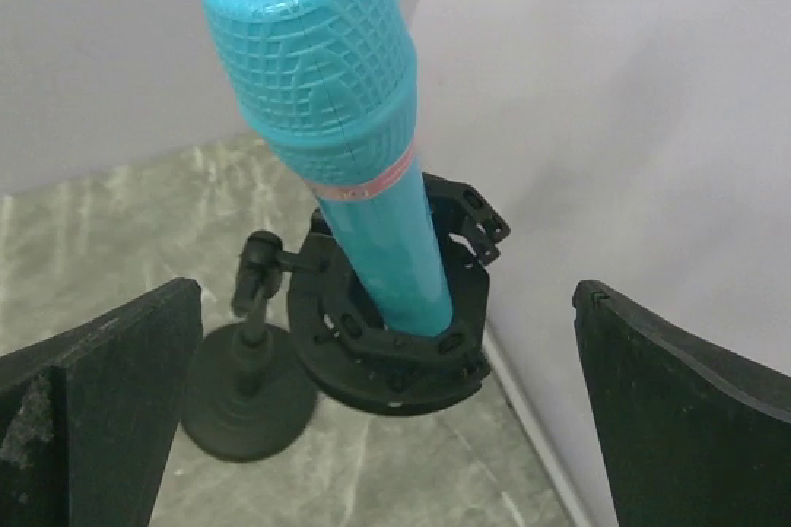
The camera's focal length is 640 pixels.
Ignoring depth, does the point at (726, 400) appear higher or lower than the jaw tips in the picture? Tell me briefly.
In the picture, the point at (726, 400) appears lower than the jaw tips.
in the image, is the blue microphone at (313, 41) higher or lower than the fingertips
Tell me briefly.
The blue microphone at (313, 41) is higher in the image.
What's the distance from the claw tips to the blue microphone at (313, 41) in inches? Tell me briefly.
About 2.3 in straight-line.
